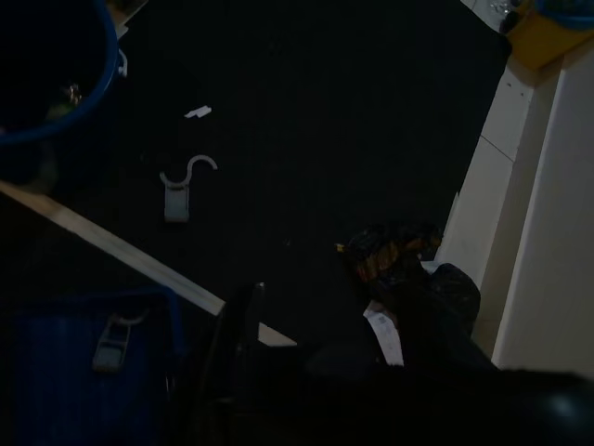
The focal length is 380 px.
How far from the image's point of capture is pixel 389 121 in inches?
37.69

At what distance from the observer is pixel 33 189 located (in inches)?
24.89

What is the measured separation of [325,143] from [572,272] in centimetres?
59.2

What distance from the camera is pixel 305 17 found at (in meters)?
0.941

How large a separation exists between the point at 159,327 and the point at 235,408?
66.4cm

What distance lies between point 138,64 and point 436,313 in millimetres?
829

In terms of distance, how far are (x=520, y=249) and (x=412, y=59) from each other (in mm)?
581

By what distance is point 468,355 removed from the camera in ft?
0.254

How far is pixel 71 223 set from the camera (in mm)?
652

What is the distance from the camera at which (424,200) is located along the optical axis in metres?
0.939

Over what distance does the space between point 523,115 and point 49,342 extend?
1.342m

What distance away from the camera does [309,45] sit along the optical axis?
0.922m

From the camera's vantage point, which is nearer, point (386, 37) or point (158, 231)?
point (158, 231)

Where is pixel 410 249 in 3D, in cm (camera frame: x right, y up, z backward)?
(24.3, -6.4, -81.0)

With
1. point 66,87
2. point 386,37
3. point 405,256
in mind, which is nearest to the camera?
point 66,87

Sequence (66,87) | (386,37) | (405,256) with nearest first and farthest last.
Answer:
(66,87), (405,256), (386,37)

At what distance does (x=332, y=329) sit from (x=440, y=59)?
82.7cm

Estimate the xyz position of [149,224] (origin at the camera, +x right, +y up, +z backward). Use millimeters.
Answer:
(-276, -8, -695)

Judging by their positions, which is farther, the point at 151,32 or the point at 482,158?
the point at 482,158

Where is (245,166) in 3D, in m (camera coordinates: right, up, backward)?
(-0.111, 0.112, -0.788)

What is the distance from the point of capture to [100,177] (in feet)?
2.247

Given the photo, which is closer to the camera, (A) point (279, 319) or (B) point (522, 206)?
(A) point (279, 319)

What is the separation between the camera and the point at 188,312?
0.686m
